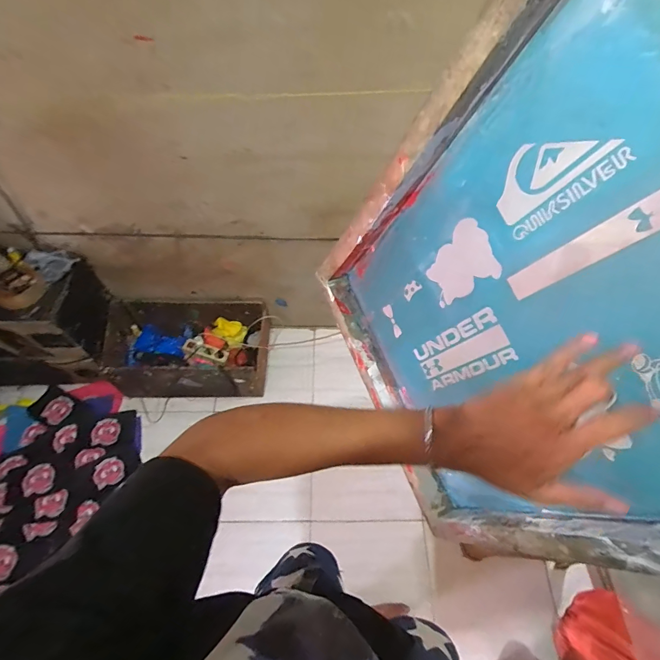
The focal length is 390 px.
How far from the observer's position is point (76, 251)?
1.200 meters

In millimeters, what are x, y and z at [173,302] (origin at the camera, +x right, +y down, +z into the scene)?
(-580, -102, 1445)

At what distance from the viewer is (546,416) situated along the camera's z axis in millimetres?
295

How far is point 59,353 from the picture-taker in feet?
4.191

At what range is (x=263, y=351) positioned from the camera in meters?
1.497

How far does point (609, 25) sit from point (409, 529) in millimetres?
1324

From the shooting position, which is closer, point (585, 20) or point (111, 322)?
point (585, 20)

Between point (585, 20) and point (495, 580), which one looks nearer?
point (585, 20)

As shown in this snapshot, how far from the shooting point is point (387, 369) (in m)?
0.624

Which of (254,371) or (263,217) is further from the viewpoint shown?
(254,371)

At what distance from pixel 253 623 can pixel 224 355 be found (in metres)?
1.246

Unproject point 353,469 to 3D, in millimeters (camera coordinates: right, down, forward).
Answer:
(80, 473, 1317)

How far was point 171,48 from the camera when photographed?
2.777 feet

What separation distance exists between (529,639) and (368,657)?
1.181 m

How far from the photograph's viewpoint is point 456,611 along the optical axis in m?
1.173

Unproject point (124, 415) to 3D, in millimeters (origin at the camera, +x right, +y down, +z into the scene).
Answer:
(-744, 308, 1405)

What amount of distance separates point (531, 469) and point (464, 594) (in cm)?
116.5

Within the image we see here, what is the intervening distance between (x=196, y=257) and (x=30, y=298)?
49.8 centimetres

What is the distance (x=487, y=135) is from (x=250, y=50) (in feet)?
2.332

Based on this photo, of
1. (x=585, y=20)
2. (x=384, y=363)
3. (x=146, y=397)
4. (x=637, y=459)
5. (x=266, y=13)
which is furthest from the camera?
(x=146, y=397)

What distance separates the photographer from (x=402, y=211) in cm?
49.7

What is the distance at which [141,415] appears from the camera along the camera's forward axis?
4.646 feet

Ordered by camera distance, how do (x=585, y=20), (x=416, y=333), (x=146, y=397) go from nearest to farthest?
(x=585, y=20) → (x=416, y=333) → (x=146, y=397)
